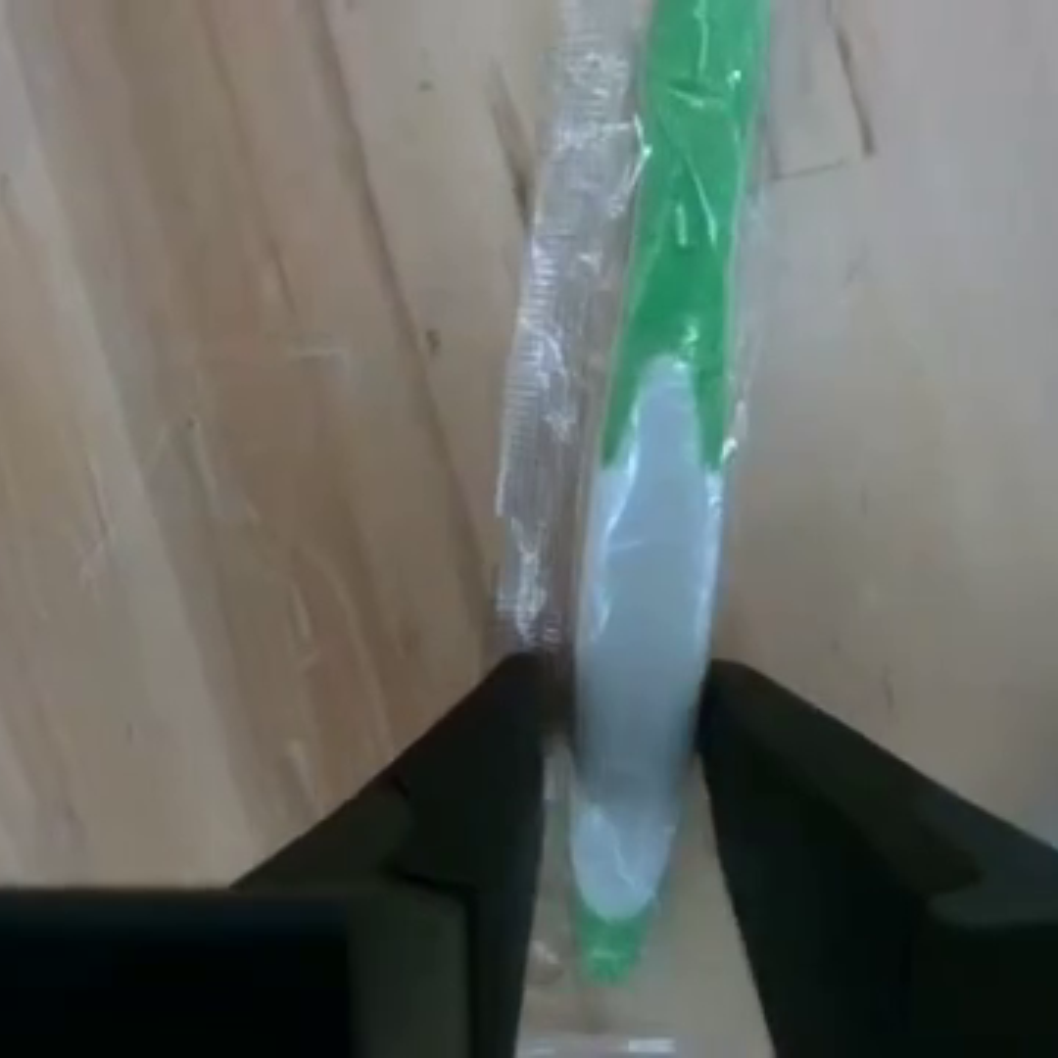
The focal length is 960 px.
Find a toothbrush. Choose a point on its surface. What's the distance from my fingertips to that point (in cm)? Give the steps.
Where the fingertips would meet: at (627, 693), depth ≈ 10.9 cm
Toothbrush: at (656, 489), depth ≈ 8.6 cm
Ahead = object depth - fingertip depth = 8.6 - 10.9 = -2.3 cm
Right of the fingertips ≈ 0.0 cm
Down from the fingertips ≈ -2.2 cm
Straight-line distance = sqrt(ahead^2 + right^2 + down^2) = sqrt((-2.3)^2 + 0.0^2 + (-2.2)^2) = 3.2 cm
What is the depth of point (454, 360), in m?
0.088
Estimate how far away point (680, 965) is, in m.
0.097
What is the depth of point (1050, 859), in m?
0.062
